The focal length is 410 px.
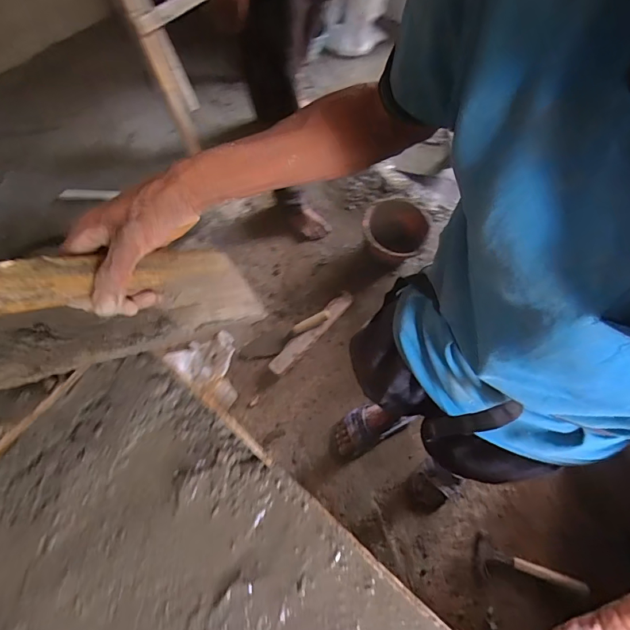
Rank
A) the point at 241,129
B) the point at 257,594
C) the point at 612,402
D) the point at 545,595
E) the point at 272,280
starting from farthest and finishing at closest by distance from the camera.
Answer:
1. the point at 241,129
2. the point at 272,280
3. the point at 545,595
4. the point at 257,594
5. the point at 612,402

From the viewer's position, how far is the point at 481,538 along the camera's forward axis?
1.262 metres

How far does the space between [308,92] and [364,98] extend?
6.212ft

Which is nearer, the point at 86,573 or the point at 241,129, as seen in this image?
the point at 86,573

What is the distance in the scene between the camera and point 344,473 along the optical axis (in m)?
1.309

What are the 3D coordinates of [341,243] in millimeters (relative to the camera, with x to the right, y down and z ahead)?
(108, -301, 1697)

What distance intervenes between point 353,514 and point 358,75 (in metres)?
2.128

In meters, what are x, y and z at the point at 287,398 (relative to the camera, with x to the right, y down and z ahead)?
(-0.089, 0.267, 1.381)

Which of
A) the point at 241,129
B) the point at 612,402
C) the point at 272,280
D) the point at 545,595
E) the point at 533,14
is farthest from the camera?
the point at 241,129

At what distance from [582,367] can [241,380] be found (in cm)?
122.6

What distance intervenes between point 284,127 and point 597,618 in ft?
1.942

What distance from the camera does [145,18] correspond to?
141.5cm

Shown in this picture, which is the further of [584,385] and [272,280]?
[272,280]

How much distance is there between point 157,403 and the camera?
0.517 metres

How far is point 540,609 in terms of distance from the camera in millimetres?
1179

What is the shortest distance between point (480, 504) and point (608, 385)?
1.166 metres

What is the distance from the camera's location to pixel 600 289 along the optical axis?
22.3 centimetres

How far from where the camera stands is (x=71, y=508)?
0.474 metres

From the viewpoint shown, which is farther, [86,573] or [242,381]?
[242,381]

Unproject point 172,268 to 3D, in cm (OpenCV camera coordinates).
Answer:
(-13.6, -4.5, 39.1)

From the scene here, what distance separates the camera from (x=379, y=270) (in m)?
1.606

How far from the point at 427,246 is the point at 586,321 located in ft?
4.265

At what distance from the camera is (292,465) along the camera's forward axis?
131.7 cm
